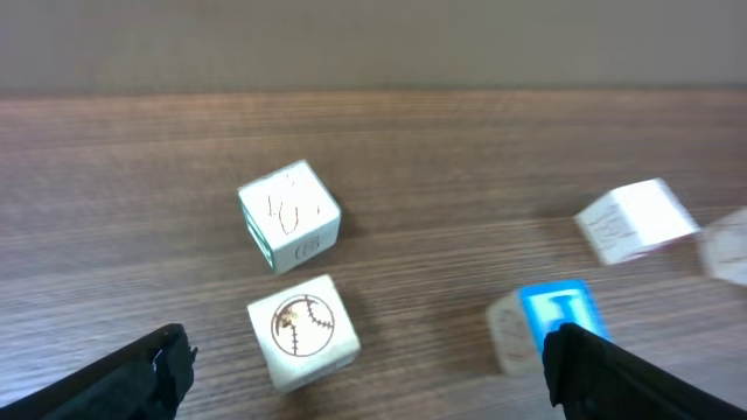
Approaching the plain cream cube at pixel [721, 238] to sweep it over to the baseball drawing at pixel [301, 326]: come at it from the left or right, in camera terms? Right
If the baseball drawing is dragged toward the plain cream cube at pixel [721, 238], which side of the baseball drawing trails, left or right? Left
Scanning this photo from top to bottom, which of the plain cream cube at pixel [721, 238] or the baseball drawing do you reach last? The baseball drawing
